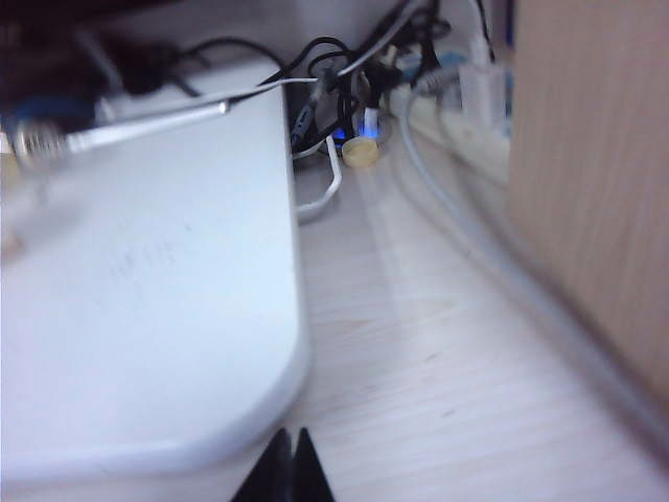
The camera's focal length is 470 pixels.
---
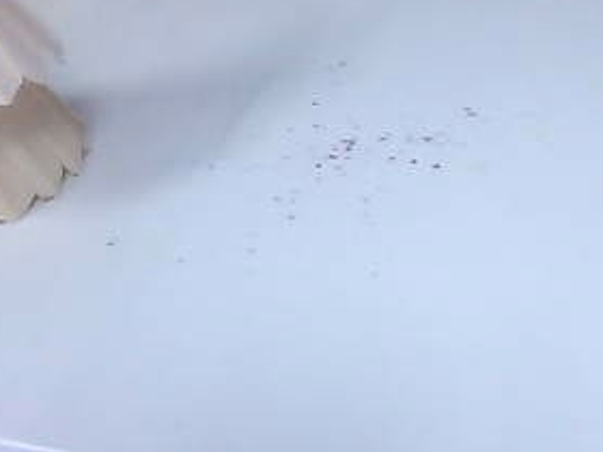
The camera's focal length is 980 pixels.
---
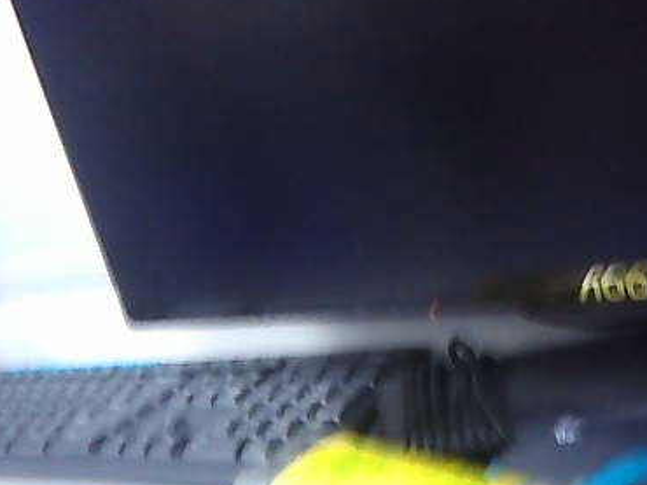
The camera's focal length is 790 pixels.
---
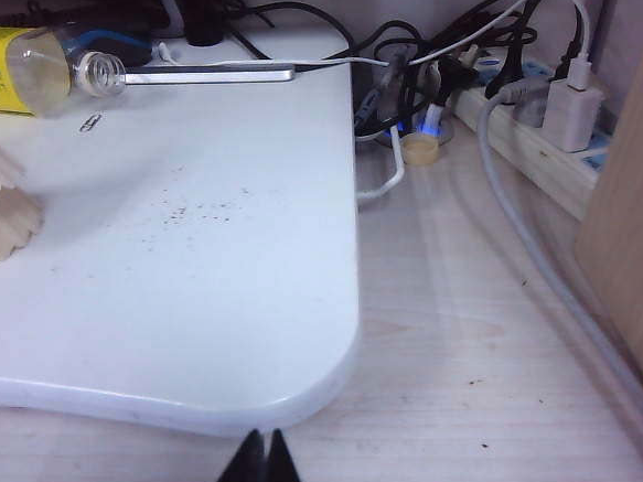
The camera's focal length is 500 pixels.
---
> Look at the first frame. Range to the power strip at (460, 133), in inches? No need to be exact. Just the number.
15
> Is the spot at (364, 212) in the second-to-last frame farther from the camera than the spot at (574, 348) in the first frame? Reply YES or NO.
YES
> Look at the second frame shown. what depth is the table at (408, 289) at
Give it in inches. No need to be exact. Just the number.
9
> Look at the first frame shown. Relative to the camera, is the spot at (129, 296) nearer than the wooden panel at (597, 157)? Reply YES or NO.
NO
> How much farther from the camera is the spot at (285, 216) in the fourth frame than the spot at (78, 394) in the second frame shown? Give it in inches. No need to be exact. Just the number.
2
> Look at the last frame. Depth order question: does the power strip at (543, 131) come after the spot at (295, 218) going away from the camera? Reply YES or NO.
YES
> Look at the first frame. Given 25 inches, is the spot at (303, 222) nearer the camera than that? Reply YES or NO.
YES
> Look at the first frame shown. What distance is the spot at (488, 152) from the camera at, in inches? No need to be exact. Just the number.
14
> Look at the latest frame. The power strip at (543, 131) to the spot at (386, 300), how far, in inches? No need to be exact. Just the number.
7
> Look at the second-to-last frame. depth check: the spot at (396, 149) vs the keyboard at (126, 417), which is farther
keyboard at (126, 417)
